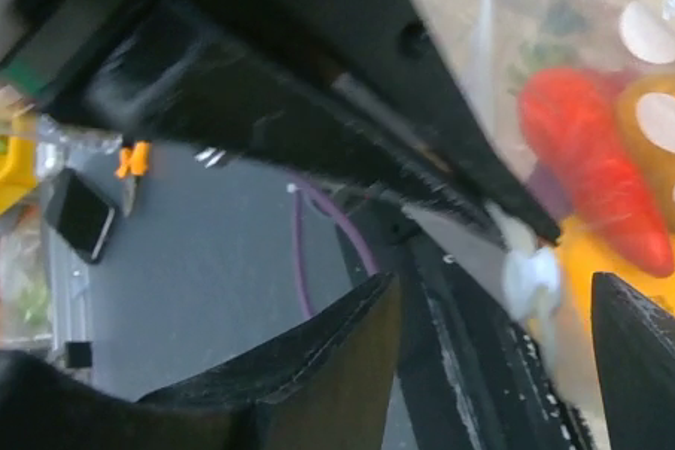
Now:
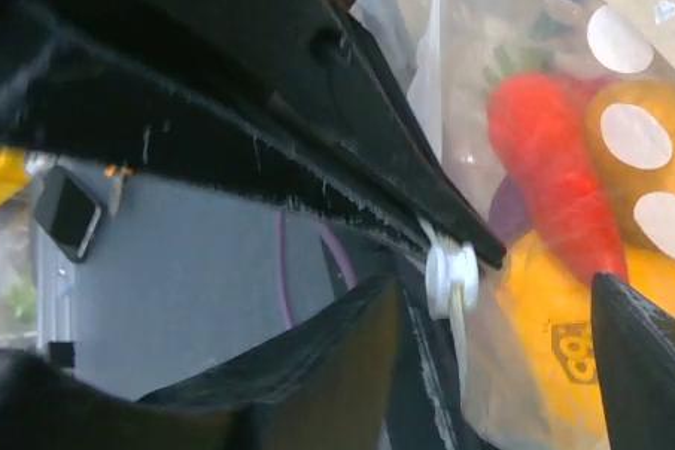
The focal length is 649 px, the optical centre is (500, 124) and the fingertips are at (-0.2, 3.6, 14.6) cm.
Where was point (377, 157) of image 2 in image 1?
[453, 143]
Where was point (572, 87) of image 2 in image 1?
[600, 79]
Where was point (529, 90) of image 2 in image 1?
[567, 82]
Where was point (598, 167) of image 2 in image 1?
[635, 154]
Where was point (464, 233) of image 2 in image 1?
[525, 213]
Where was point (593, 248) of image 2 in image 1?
[640, 228]
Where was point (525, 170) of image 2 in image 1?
[565, 158]
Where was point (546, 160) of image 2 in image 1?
[586, 147]
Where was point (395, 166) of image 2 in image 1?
[467, 151]
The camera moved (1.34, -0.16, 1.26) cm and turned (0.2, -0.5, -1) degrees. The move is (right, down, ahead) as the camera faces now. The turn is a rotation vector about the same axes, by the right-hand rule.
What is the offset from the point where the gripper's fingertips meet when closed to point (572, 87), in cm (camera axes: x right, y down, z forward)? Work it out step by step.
Same point in image 1: (600, 79)
Lens distortion: small
With the camera's turn undone = (600, 79) rotated by (-0.2, 0.5, 1) degrees = (607, 83)
Disparity in x = 607 - 572 = 35 px
Pixels from centre = 607 - 500 = 107 px
Depth = (focal length × move right - pixels from centre × move ahead) / disparity = (649 × 1.34 - 107 × 1.26) / 35 = (869.66 - 134.82) / 35 = 734.84 / 35 = 21.0 cm
Right of the camera = (x - centre x) × depth / focal length = (572 - 500) × 21.0 / 649 = 2.3 cm
Down from the camera = (y - centre y) × depth / focal length = (87 - 124) × 21.0 / 649 = -1.2 cm
Offset = (right, down, depth) - fingertips = (2.3, -1.2, 21.0) - (-0.2, 3.6, 14.6) = (2.5, -4.8, 6.4) cm
Between the fingers? no
